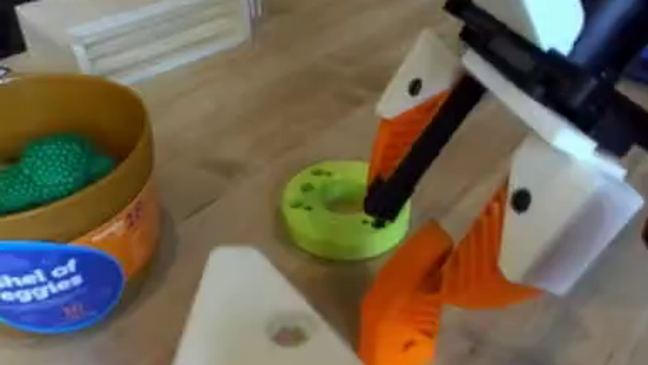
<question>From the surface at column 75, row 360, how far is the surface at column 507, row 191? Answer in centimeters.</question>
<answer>24.5 centimeters</answer>
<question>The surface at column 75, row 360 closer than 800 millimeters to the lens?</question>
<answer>Yes</answer>
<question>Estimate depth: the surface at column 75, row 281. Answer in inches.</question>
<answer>12.6 inches</answer>
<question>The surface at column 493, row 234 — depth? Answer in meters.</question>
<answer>0.252 meters</answer>
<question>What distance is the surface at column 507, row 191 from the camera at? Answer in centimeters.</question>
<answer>24.9 centimeters</answer>
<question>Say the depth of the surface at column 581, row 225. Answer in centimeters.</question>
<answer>22.3 centimeters</answer>
